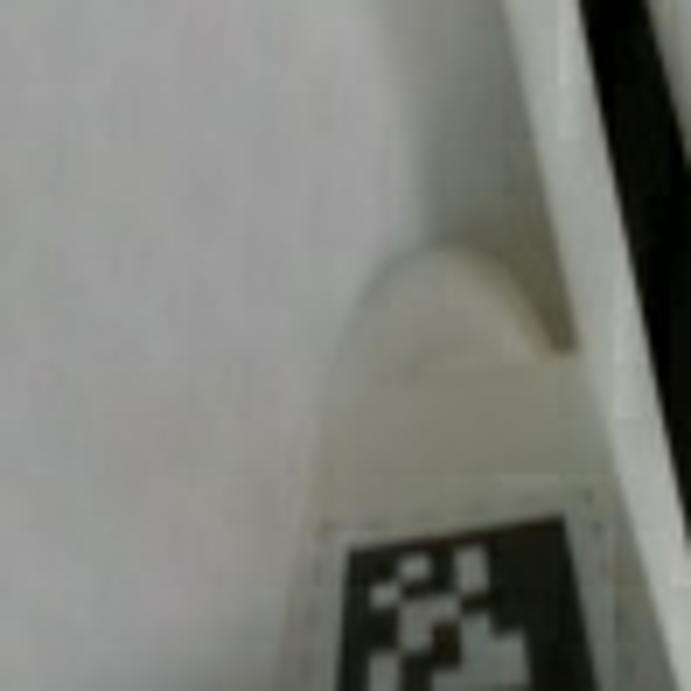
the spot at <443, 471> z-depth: 11 centimetres.
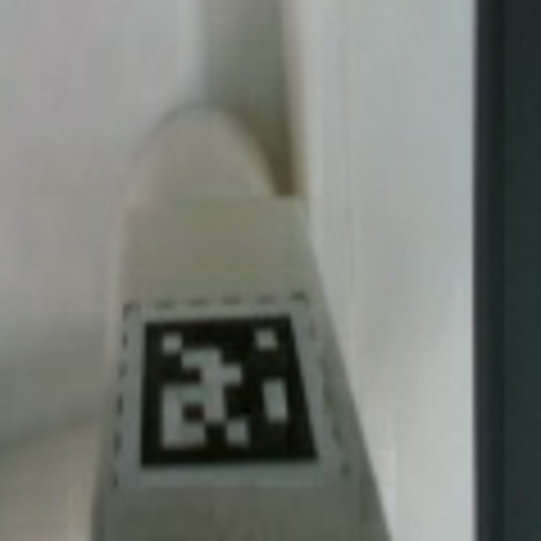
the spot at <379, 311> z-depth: 13 centimetres.
